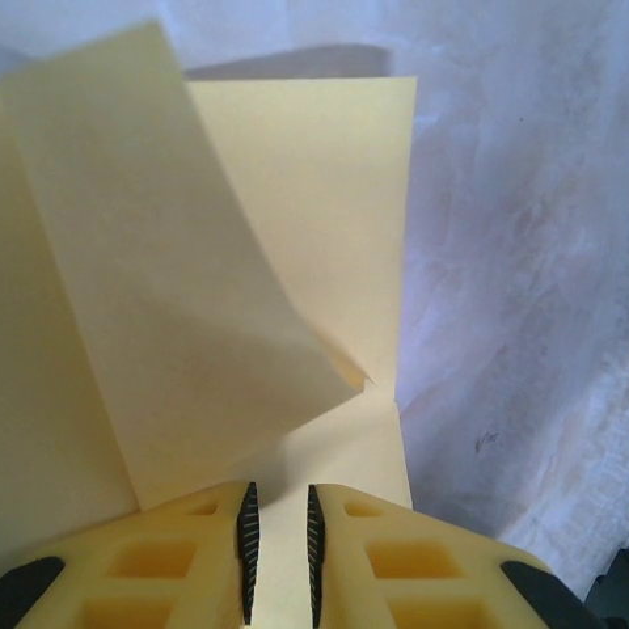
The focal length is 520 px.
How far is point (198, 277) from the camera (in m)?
0.07
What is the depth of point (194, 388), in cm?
7.9
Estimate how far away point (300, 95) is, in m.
0.08
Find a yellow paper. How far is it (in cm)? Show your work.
Position in the image: (209, 366)
Edges: (95, 44), (249, 454)
Apparent span = √((249 - 95)² + (454 - 44)²) = 438 px
True span ≈ 6.5 cm
Depth = focal length · true span / apparent span = 520 · 6.5 / 438 = 7.7 cm
